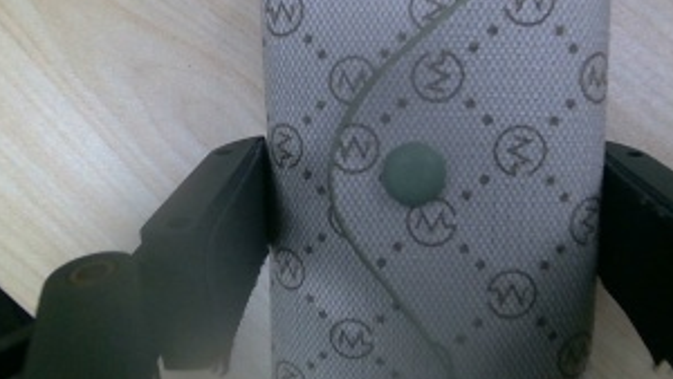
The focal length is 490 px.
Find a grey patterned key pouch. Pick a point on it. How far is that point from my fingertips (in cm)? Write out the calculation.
Where the fingertips would meet: pixel (417, 167), depth ≈ 11.2 cm
Grey patterned key pouch: pixel (436, 34), depth ≈ 7.8 cm
Ahead = object depth - fingertip depth = 7.8 - 11.2 = -3.4 cm
Right of the fingertips ≈ 0.0 cm
Down from the fingertips ≈ -2.3 cm
Distance = sqrt(ahead^2 + right^2 + down^2) = sqrt((-3.4)^2 + 0.0^2 + (-2.3)^2) = 4.1 cm
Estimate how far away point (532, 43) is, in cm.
7.8
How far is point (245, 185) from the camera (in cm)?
7.7
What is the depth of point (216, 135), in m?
0.115
